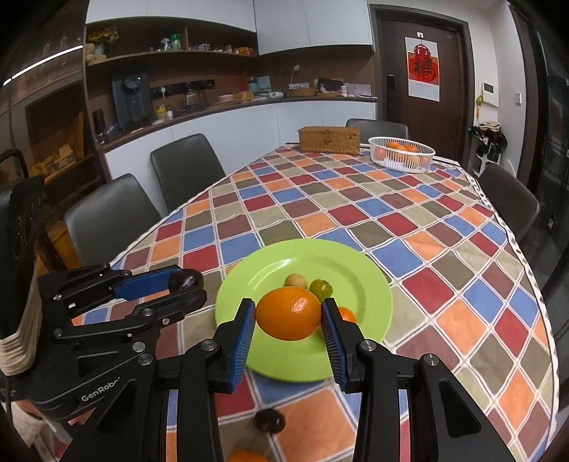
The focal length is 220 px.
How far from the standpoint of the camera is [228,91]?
1.664m

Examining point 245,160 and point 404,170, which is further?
point 245,160

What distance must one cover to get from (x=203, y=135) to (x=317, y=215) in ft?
3.136

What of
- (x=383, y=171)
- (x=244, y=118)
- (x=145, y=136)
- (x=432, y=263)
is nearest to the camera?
(x=432, y=263)

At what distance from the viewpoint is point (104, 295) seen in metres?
0.119

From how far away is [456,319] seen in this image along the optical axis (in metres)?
0.216

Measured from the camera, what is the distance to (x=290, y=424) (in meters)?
0.156

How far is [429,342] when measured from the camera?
0.202 m

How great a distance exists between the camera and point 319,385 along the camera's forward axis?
7.39 inches

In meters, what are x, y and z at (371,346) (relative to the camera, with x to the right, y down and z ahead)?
(0.033, 0.041, 0.077)

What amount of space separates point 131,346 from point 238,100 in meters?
2.030

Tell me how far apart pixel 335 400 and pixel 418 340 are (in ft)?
0.395

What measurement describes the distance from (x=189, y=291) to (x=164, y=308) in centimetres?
2.4

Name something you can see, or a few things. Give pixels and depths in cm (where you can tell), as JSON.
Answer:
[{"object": "green plate", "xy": [355, 270], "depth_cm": 29.2}, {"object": "small tan fruit", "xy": [295, 281]}, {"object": "tangerine", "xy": [347, 315]}, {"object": "dark fruit", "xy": [269, 420], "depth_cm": 14.5}, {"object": "wicker box", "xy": [329, 139], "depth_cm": 80.3}, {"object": "dark avocado", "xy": [185, 280], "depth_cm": 14.7}]

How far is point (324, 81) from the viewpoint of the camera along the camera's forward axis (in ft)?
5.245

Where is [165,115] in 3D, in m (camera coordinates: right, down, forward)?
(-0.818, -0.868, 1.118)

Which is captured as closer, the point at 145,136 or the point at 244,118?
the point at 145,136

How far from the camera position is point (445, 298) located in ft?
0.807
